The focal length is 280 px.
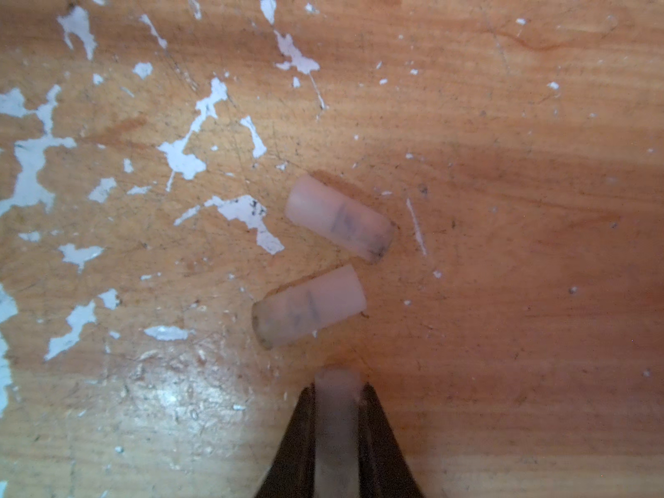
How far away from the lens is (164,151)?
102 millimetres

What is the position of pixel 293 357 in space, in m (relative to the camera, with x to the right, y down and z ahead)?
(-0.014, 0.036, 0.101)

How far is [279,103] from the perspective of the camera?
10.4 centimetres

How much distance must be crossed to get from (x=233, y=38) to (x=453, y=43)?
0.277ft

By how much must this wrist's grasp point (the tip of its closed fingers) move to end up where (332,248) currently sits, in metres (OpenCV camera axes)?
(-0.001, -0.048, 0.006)

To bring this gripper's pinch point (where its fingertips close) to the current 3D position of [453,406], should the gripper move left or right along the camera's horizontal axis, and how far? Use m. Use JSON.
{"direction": "right", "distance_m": 0.043}

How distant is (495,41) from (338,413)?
138 millimetres

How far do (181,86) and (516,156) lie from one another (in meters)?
0.129

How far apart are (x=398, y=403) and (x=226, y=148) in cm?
10.7

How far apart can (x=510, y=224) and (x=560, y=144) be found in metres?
0.036

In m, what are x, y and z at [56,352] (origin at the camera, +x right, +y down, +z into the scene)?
(-0.095, 0.033, 0.100)

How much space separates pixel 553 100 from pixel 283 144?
0.106 metres

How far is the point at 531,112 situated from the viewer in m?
0.105

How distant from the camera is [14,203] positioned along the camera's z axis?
101mm

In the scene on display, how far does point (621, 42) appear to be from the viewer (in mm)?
107

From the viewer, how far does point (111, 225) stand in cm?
10.1

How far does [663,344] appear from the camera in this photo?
0.104m

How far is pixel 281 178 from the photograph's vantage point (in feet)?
0.337

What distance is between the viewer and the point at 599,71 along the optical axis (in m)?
0.106

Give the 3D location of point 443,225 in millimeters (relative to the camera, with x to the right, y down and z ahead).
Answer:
(42, -9, 103)

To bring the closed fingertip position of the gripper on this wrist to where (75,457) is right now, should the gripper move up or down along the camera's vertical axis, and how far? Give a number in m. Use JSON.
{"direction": "down", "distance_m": 0.019}

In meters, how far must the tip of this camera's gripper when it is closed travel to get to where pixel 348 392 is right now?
0.011
